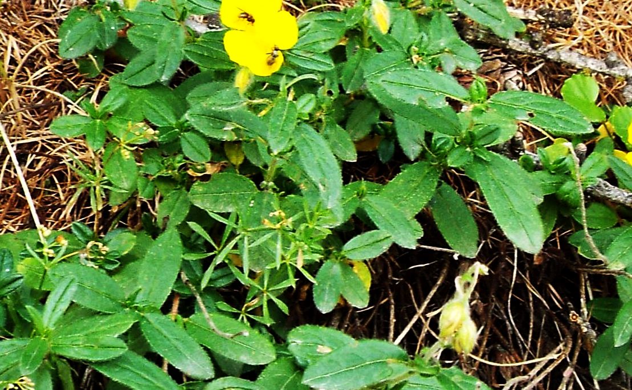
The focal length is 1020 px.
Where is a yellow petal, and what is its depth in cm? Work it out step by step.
Position in the image: (278, 29)
Edge pixels: (256, 23), (297, 35)
Size in pixels = sqrt((297 - 256)^2 + (35 - 23)^2) = 43 px
Physical size ≈ 1.3 cm
Distance = focal length * physical size / size in pixels = 1020 * 1.3 / 43 = 30.8 cm
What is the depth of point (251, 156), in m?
0.319
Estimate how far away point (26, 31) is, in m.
0.365
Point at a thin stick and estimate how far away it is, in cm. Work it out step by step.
Position in the image: (584, 205)
Edge pixels: (569, 142), (605, 263)
Size in pixels = sqrt((605 - 569)^2 + (263 - 142)^2) = 126 px
Physical size ≈ 3.9 cm
Distance = focal length * physical size / size in pixels = 1020 * 3.9 / 126 = 31.6 cm
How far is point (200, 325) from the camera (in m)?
0.293
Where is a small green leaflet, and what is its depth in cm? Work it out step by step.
Position in the image: (541, 112)
Edge pixels: (492, 97), (591, 128)
Size in pixels = sqrt((591 - 492)^2 + (128 - 97)^2) = 104 px
Physical size ≈ 3.2 cm
Distance = focal length * physical size / size in pixels = 1020 * 3.2 / 104 = 31.4 cm
